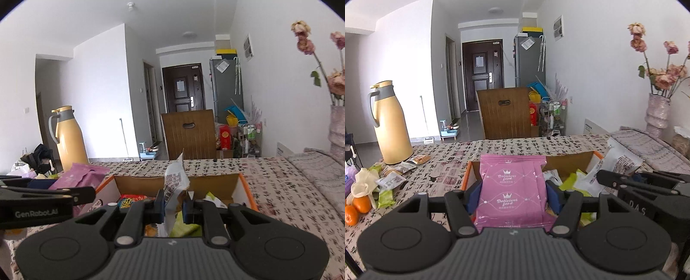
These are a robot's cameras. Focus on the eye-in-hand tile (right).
(1) Camera distance of the surface at (543,78)?
[A] 5.49 metres
[B] 10.45 metres
[C] 2.88 metres
Solution: C
(2) Which is at a greater distance from the camera, the surface at (565,31) or the cardboard box seen at (569,163)?
[A] the cardboard box seen at (569,163)
[B] the surface at (565,31)
Solution: B
(3) What's the range from the camera to the tabletop seen at (448,164)?
[A] 0.72 metres
[B] 1.03 metres
[C] 0.50 metres
[D] 1.47 metres
Solution: C
(4) Would the yellow thermos jug seen at (391,125) be more than 0.9 metres from the camera in this shot?
[A] Yes
[B] No
Solution: B
(5) If you measured from the camera, would the pink snack packet seen at (512,190) or the surface at (451,71) be closer?
[A] the pink snack packet seen at (512,190)
[B] the surface at (451,71)
Solution: A
(6) Which is the more distant of the surface at (546,124) and the surface at (608,63)?
[A] the surface at (608,63)
[B] the surface at (546,124)
Solution: B
